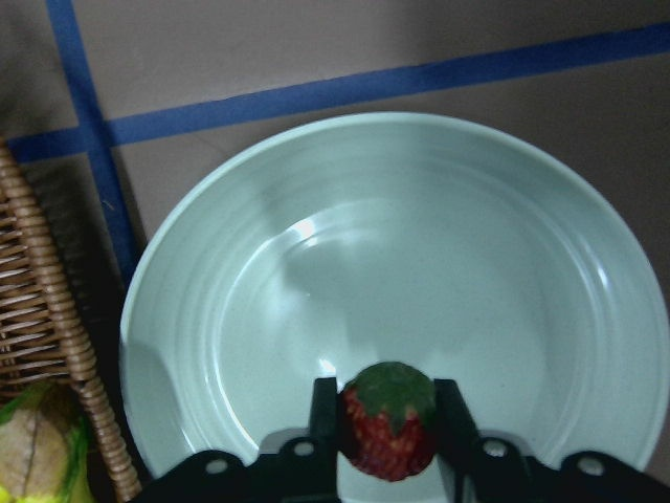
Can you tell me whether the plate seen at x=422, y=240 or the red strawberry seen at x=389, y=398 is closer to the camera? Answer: The red strawberry, by the look of it.
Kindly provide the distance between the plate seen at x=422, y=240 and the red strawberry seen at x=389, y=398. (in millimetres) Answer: Around 75 millimetres, point to point.
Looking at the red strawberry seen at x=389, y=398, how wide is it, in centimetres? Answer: It measures about 2.4 centimetres.
